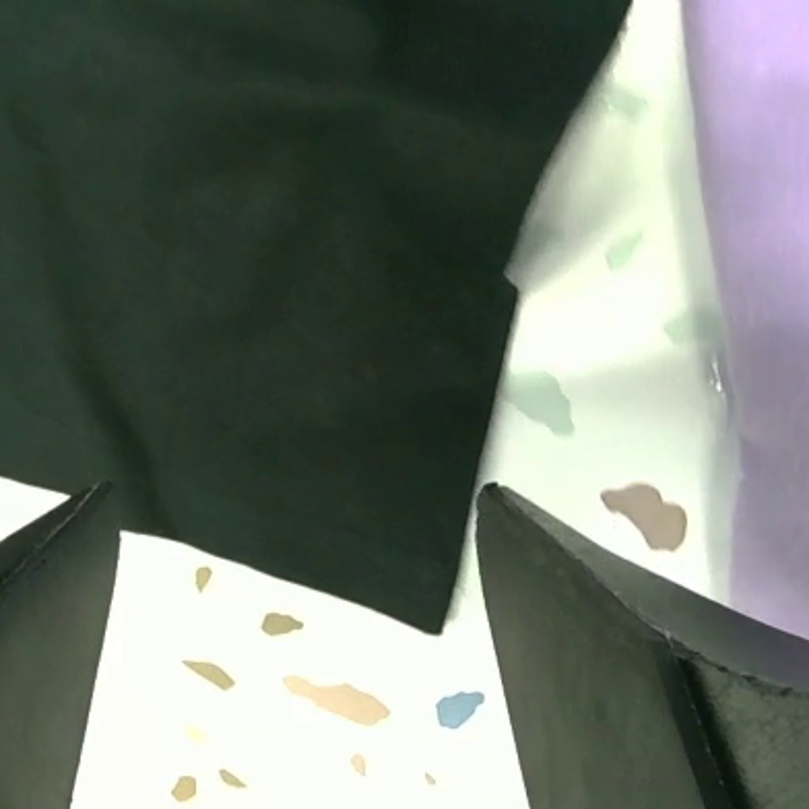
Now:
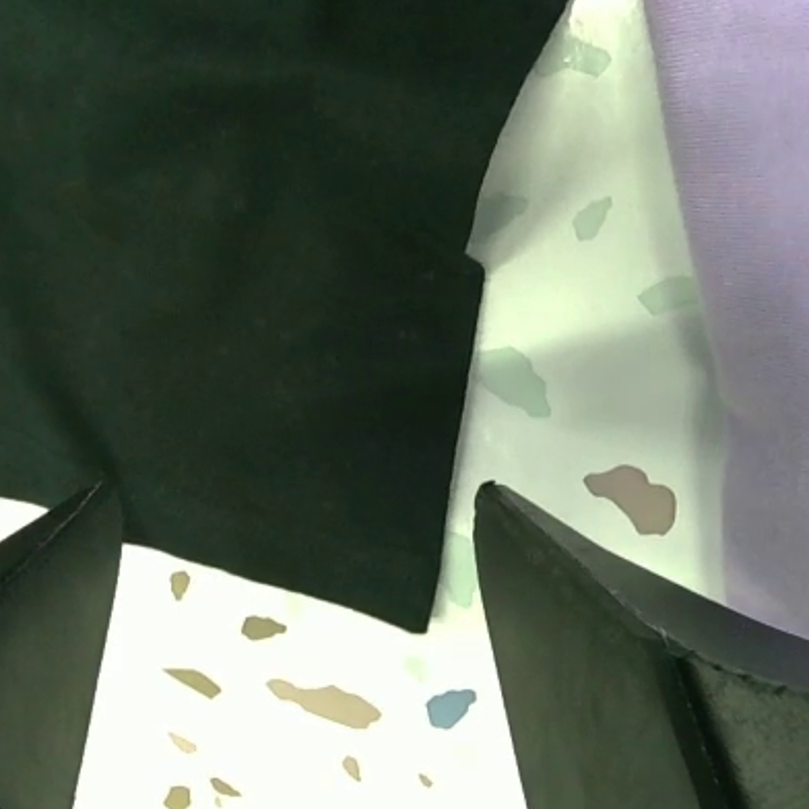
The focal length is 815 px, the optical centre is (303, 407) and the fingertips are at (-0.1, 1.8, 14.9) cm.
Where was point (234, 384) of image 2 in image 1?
[271, 388]
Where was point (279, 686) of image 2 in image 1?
[294, 682]
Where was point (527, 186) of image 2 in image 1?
[563, 218]
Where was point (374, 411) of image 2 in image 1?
[404, 421]
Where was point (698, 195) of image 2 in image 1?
[728, 235]
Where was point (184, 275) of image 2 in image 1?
[231, 282]
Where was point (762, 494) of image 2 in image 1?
[773, 513]
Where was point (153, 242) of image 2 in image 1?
[204, 250]
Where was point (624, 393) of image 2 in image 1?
[644, 415]
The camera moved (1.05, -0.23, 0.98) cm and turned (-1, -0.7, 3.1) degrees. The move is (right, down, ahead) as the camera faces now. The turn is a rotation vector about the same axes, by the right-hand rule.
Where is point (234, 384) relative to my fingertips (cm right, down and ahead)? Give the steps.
Match in image 1: (271, 388)
Lens distortion: small
Without the rotation = (271, 388) rotated by (1, 0.7, -3.1) degrees = (280, 375)
Disparity in x = 280 - 234 = 46 px
Pixels from centre = 280 - 303 = -23 px
Depth = (focal length * move right - pixels from centre * move ahead) / disparity = (815 * 1.05 - (-23) * 0.98) / 46 = (855.75 - (-22.54)) / 46 = 878.29 / 46 = 19.1 cm
Right of the camera = (x - centre x) * depth / focal length = (234 - 303) * 19.1 / 815 = -1.6 cm
Down from the camera = (y - centre y) * depth / focal length = (384 - 407) * 19.1 / 815 = -0.5 cm
Offset = (right, down, depth) - fingertips = (-1.6, -0.5, 19.1) - (-0.1, 1.8, 14.9) = (-1.5, -2.3, 4.2) cm
Between the fingers? no
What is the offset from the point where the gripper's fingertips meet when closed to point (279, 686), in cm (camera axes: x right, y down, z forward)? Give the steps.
Match in image 1: (294, 682)
Lens distortion: small
Without the rotation = (294, 682) rotated by (1, 0.7, -3.1) degrees = (318, 666)
Disparity in x = 318 - 279 = 39 px
Pixels from centre = 318 - 303 = 15 px
Depth = (focal length * move right - pixels from centre * move ahead) / disparity = (815 * 1.05 - 15 * 0.98) / 39 = (855.75 - 14.7) / 39 = 841.05 / 39 = 21.6 cm
Right of the camera = (x - centre x) * depth / focal length = (279 - 303) * 21.6 / 815 = -0.6 cm
Down from the camera = (y - centre y) * depth / focal length = (686 - 407) * 21.6 / 815 = 7.4 cm
Offset = (right, down, depth) - fingertips = (-0.6, 7.4, 21.6) - (-0.1, 1.8, 14.9) = (-0.5, 5.6, 6.7) cm
Between the fingers? no
